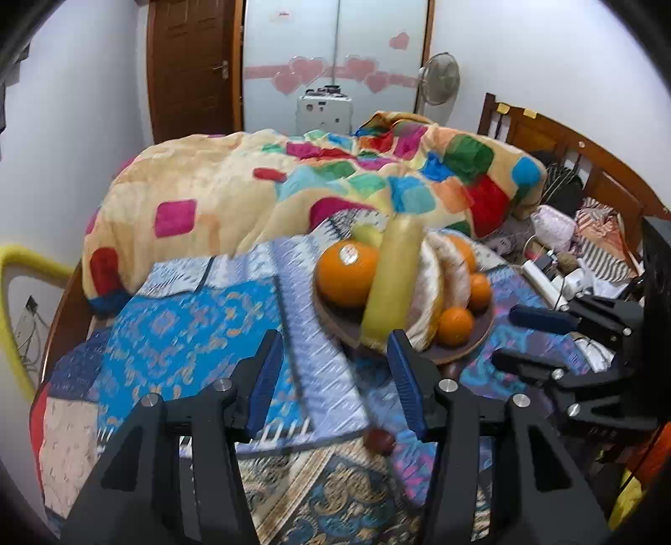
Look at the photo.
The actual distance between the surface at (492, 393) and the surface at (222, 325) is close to 0.26 m.
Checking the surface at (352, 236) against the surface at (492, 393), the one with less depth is the surface at (492, 393).
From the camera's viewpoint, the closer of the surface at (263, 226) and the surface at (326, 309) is the surface at (326, 309).
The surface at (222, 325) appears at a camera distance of 0.23 m.
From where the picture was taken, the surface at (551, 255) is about 0.56 m away.
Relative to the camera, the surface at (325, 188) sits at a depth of 0.46 m.
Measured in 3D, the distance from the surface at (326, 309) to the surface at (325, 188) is 0.29 m.
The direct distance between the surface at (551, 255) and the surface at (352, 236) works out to 0.67 m.
